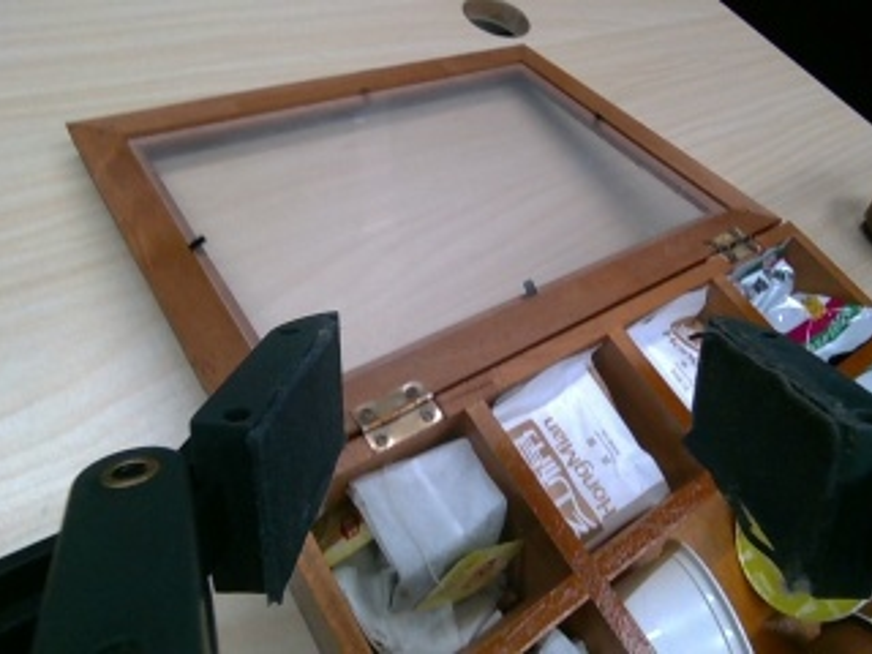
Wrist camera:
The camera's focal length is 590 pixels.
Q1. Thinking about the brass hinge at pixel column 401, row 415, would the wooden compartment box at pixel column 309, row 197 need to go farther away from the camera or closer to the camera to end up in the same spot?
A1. Closer.

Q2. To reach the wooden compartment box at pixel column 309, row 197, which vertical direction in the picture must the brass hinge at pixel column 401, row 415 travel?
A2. Up.

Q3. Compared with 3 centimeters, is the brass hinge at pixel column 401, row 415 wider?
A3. No.

